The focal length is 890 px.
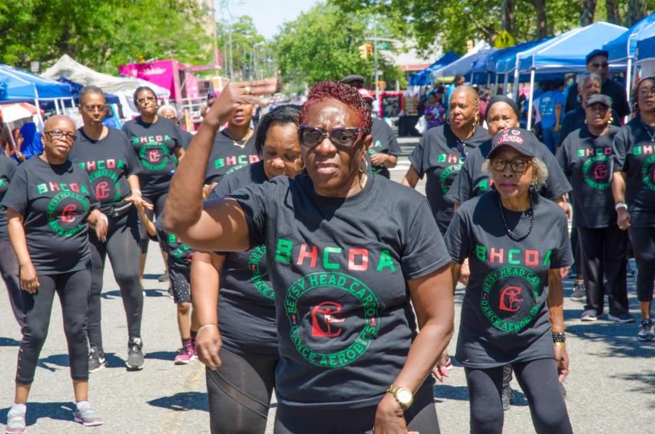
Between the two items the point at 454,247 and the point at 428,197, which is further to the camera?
the point at 428,197

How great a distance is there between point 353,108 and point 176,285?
4.64m

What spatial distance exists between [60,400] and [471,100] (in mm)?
3591

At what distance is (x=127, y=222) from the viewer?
7199 mm

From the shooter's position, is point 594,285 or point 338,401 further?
point 594,285

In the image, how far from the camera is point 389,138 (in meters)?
7.84

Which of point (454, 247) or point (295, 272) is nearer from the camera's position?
point (295, 272)

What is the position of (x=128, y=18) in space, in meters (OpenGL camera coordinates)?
(-5.91, 5.91, -26.41)

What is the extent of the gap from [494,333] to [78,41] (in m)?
23.2

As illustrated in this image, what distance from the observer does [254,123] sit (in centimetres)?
3822

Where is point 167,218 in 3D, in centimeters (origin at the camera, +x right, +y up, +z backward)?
(-45, 0, -252)

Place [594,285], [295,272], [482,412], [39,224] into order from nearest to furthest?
[295,272]
[482,412]
[39,224]
[594,285]

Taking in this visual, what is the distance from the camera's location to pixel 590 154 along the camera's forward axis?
7.75 m

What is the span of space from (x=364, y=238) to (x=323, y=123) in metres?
0.37

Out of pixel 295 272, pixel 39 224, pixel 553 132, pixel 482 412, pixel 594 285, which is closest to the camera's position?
pixel 295 272

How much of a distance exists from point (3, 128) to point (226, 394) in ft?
17.1

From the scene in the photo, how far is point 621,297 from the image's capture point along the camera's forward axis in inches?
315

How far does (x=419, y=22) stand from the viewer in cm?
3994

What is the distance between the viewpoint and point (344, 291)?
2.65m

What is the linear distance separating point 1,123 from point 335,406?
6077 mm

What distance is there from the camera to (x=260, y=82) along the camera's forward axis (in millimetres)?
2514

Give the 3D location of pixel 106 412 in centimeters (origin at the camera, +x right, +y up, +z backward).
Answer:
(-148, -131, -595)

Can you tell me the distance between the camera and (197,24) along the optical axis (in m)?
44.6
